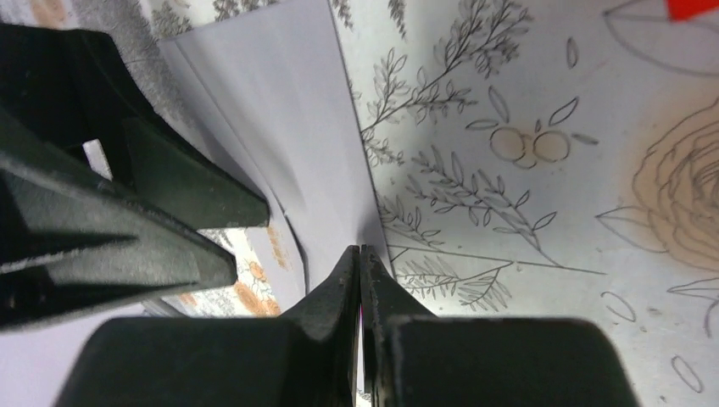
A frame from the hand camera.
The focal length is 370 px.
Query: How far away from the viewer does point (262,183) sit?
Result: 18.1 centimetres
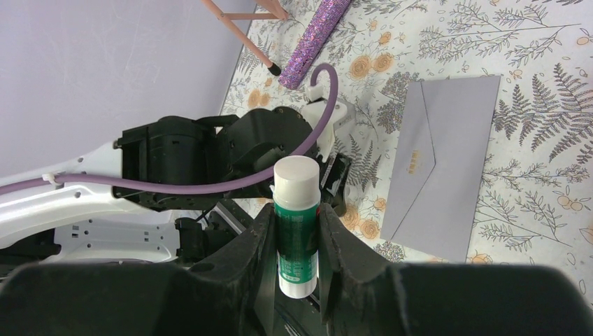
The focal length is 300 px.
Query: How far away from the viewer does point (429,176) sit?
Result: 38.4 centimetres
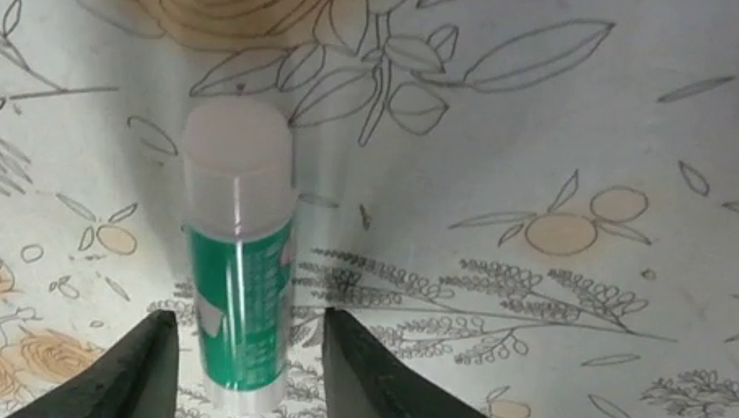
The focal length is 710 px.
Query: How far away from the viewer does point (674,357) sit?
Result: 14.9 centimetres
